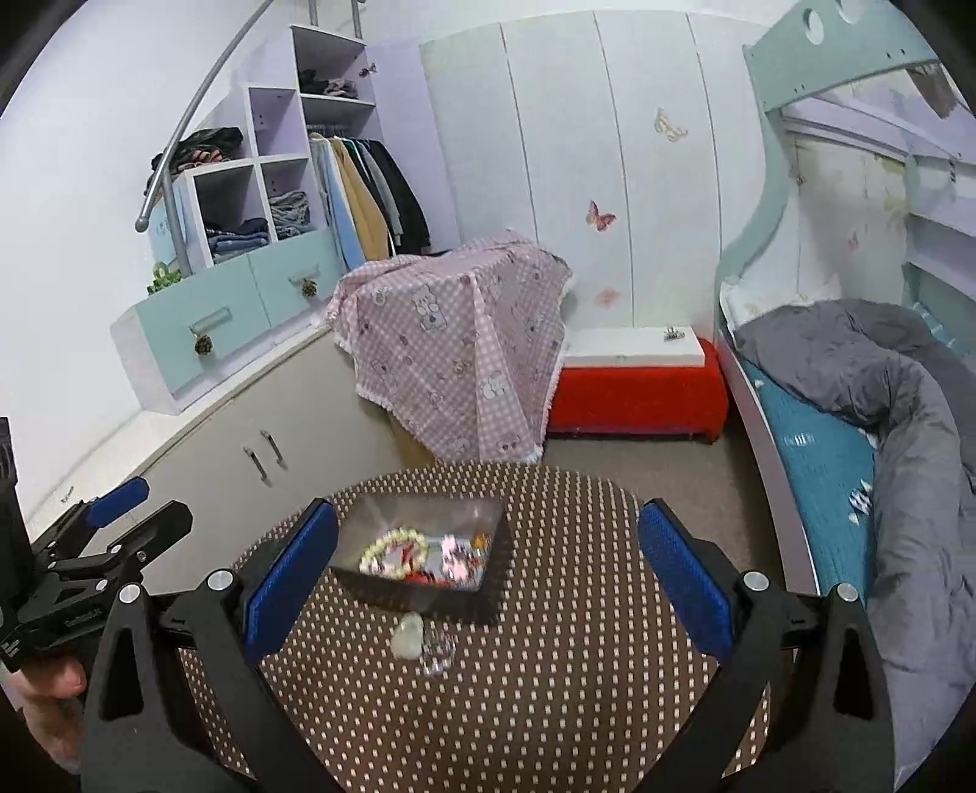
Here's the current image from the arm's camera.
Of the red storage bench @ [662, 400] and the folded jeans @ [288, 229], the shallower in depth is the folded jeans.
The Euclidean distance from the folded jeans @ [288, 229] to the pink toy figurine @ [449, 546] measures forty-four inches.
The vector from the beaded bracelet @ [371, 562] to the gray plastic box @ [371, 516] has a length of two inches.
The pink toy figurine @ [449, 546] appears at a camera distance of fourteen inches.
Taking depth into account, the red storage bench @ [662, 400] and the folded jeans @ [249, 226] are sixty inches apart.
